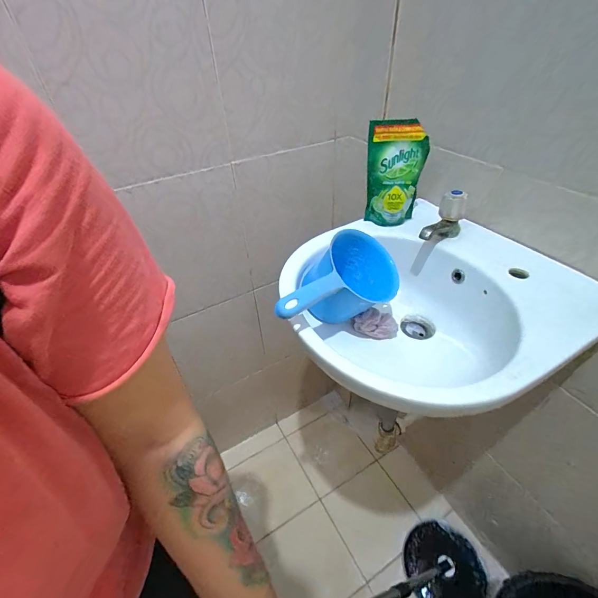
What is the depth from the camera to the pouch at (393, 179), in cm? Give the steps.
Edge pixels: (399, 119), (394, 226)
Physical size across the line of sight ≈ 19.9 cm
Size in the image = √((399 − 394)² + (226 − 119)²) = 107 px
Focal length ≈ 320 px
Depth = focal length × physical size ÷ size in the image = 320 × 19.9 ÷ 107 = 59.5 cm
